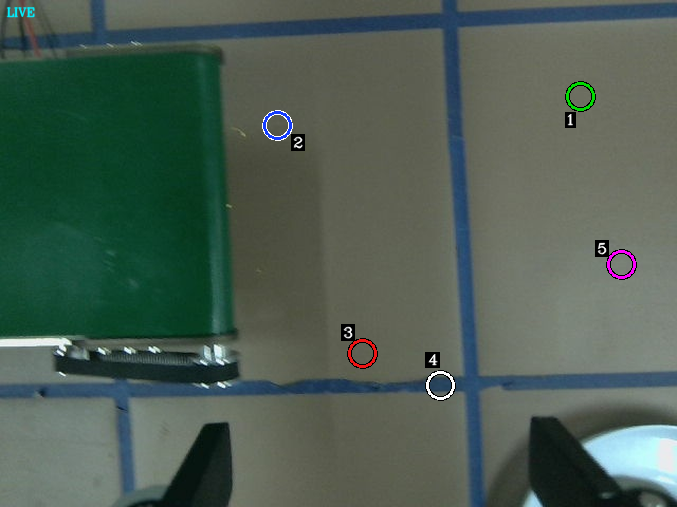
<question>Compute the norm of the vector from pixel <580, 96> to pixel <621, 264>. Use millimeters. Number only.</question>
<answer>121</answer>
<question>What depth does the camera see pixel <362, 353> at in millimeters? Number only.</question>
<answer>347</answer>
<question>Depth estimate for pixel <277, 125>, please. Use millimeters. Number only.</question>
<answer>349</answer>
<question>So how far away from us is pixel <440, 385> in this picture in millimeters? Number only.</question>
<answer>344</answer>
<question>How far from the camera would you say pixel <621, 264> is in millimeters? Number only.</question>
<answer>341</answer>
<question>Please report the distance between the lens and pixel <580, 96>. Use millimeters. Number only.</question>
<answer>339</answer>
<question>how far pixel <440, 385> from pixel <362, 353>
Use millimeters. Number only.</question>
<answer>59</answer>
